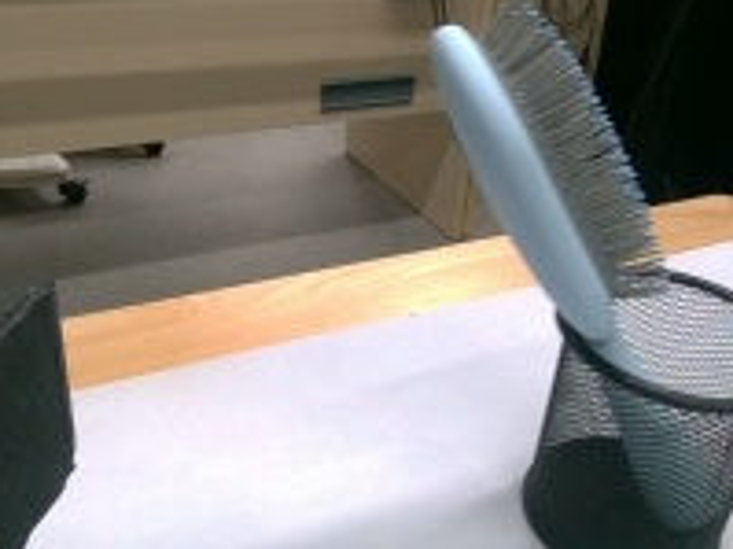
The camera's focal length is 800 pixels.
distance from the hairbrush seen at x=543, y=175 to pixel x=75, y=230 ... 1.720 m
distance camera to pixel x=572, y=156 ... 0.237 m
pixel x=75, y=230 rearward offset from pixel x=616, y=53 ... 0.329 m
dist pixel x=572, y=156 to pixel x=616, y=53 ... 1.345 m
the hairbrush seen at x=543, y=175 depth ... 0.227 m
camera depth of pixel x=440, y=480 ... 0.356 m
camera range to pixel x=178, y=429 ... 0.372 m
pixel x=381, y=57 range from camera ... 1.572 m
